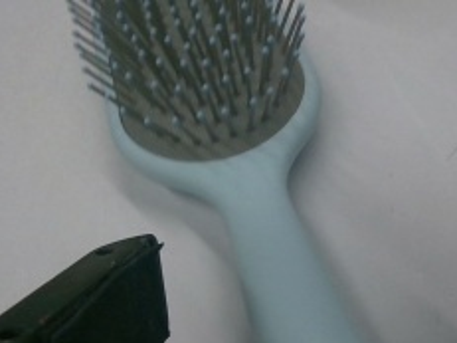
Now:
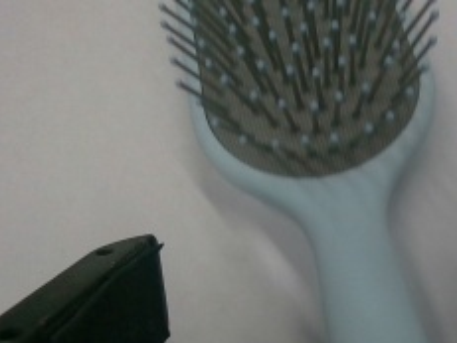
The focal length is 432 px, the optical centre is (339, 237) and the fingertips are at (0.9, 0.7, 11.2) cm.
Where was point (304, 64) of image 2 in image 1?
[197, 58]
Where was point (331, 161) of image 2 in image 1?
[232, 144]
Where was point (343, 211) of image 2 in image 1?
[249, 188]
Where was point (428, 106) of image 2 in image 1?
[312, 94]
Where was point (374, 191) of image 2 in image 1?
[274, 165]
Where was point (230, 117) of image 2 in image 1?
[138, 110]
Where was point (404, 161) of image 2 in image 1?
[297, 139]
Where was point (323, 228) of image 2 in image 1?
[236, 208]
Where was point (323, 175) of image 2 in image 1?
[227, 157]
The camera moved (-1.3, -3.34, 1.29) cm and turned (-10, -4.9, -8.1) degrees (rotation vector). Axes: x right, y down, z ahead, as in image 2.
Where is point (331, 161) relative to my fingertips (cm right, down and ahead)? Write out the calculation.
In image 1: (232, 144)
Lens distortion: small
Without the rotation = (232, 144) rotated by (10, 4.9, 8.1) degrees = (286, 51)
Shift in y = 51 - 161 = -110 px
Pixels from centre = 51 - 237 = -186 px
Depth = (focal length · move down - pixels from centre · move ahead) / shift = (432 · (-3.34) - (-186) · 1.29) / (-110) = (-1442.88 - (-239.94)) / (-110) = -1202.94 / (-110) = 10.9 cm
Right of the camera = (x - centre x) · depth / focal length = (331 - 339) · 10.9 / 432 = -0.2 cm
Down from the camera = (y - centre y) · depth / focal length = (161 - 237) · 10.9 / 432 = -1.9 cm
From the fingertips = (right, down, depth) - fingertips = (-0.2, -1.9, 10.9) - (0.9, 0.7, 11.2) = (-1.1, -2.6, -0.3) cm
If I closed now, would that point be between the fingertips? no
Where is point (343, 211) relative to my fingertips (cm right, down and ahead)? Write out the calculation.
In image 1: (249, 188)
Lens distortion: small
Without the rotation = (249, 188) rotated by (10, 4.9, 8.1) degrees = (298, 101)
Shift in y = 101 - 211 = -110 px
Pixels from centre = 101 - 237 = -136 px
Depth = (focal length · move down - pixels from centre · move ahead) / shift = (432 · (-3.34) - (-136) · 1.29) / (-110) = (-1442.88 - (-175.44)) / (-110) = -1267.44 / (-110) = 11.5 cm
Right of the camera = (x - centre x) · depth / focal length = (343 - 339) · 11.5 / 432 = 0.1 cm
Down from the camera = (y - centre y) · depth / focal length = (211 - 237) · 11.5 / 432 = -0.7 cm
From the fingertips = (right, down, depth) - fingertips = (0.1, -0.7, 11.5) - (0.9, 0.7, 11.2) = (-0.8, -1.4, 0.3) cm
If I closed now, would that point be between the fingertips? maybe
